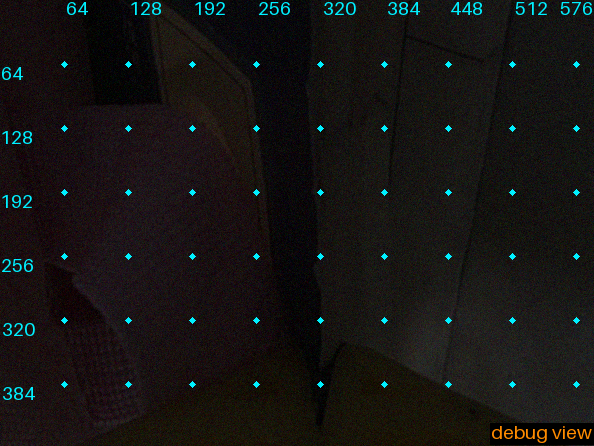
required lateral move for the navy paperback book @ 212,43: left
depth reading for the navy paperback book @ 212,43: 4 inches
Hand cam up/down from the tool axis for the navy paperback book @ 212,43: up
